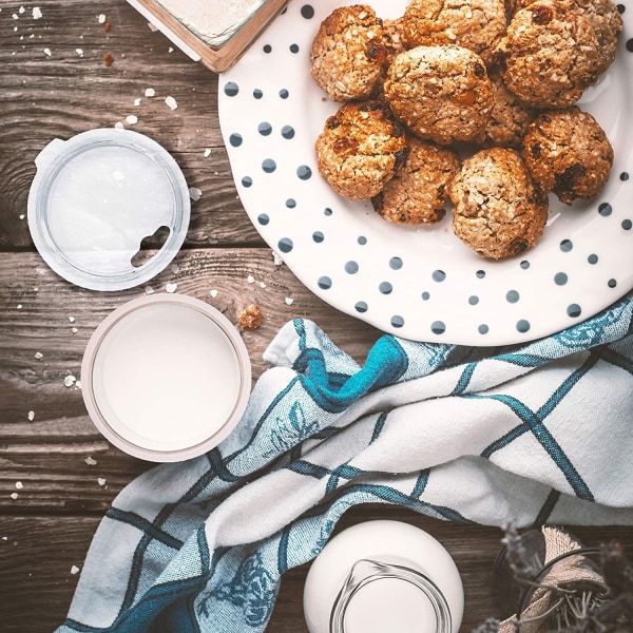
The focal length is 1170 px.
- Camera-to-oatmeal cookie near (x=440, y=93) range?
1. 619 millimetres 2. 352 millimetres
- 1
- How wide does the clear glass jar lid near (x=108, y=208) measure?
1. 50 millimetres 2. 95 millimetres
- 2
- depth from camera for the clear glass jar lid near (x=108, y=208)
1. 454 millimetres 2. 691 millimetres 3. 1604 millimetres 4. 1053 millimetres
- 2
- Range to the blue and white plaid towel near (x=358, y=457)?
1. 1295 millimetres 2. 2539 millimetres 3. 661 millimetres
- 3
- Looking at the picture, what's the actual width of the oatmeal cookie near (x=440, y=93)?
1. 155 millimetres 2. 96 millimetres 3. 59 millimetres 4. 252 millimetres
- 3
